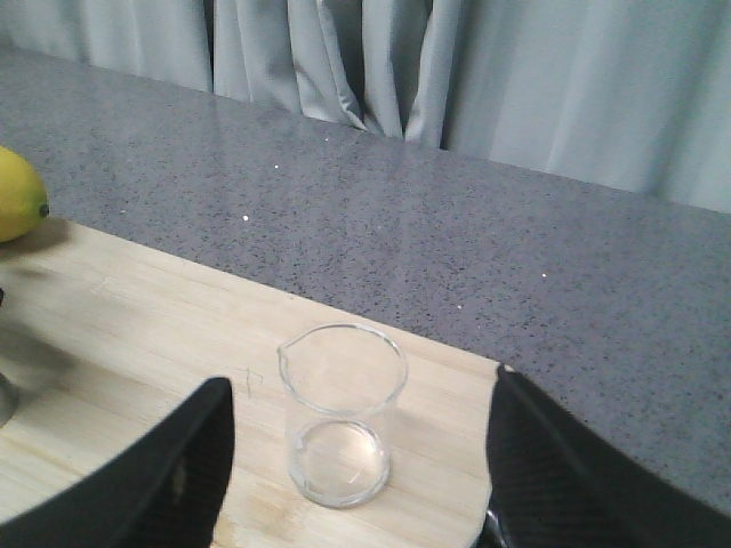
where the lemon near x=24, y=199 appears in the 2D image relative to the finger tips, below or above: Above.
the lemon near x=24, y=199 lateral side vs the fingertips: Left.
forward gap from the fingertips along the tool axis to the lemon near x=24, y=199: 22.2 cm.
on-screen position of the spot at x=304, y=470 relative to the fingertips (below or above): Below.
